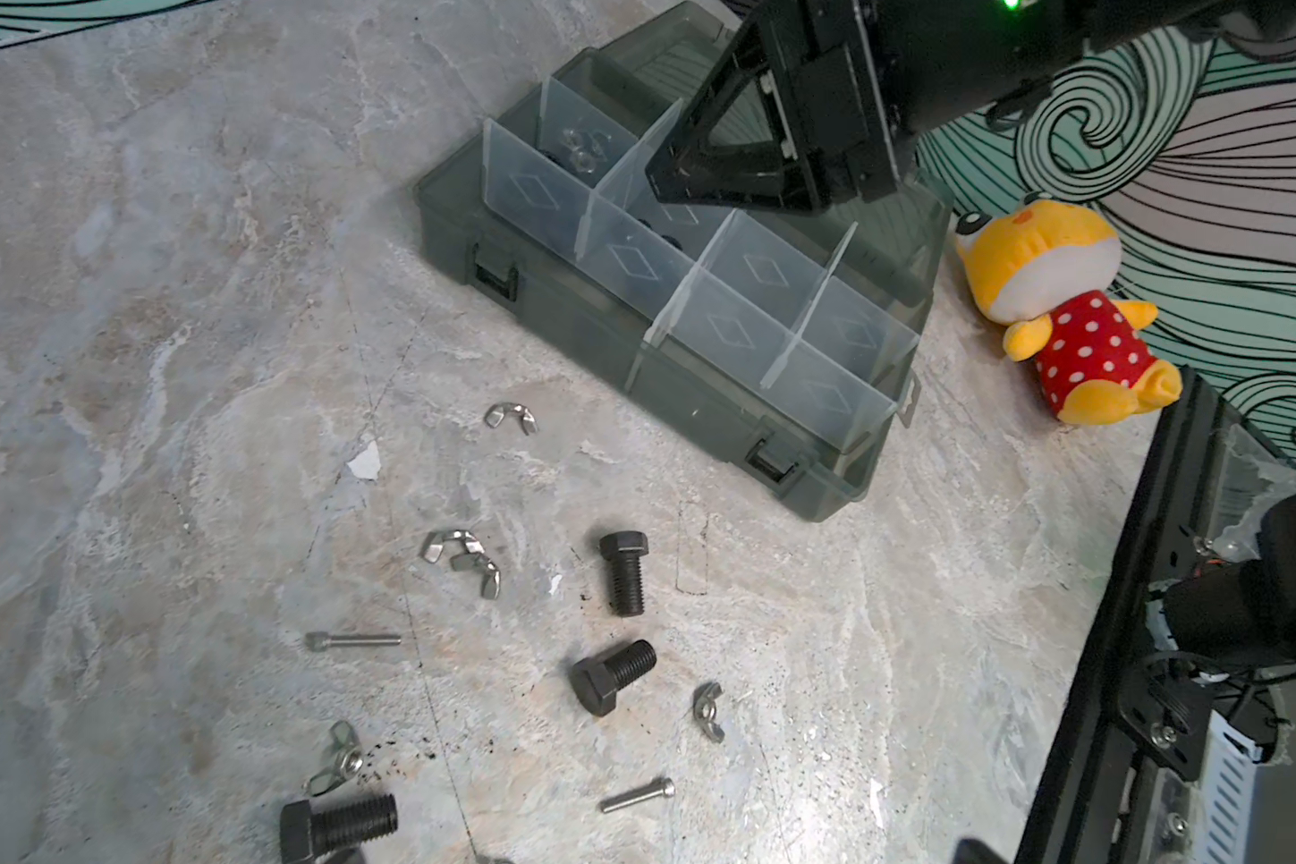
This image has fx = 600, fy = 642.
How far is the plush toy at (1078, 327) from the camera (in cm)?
44.6
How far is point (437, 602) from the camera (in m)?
0.295
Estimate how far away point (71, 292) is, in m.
0.297
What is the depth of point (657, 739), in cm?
30.2
